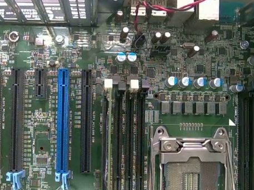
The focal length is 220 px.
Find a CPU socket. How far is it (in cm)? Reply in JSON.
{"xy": [192, 181], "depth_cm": 19.7}
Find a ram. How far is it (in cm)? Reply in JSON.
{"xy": [105, 148], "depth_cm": 19.7}
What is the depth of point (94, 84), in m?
0.199
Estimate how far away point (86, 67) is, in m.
0.200
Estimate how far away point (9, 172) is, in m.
0.188
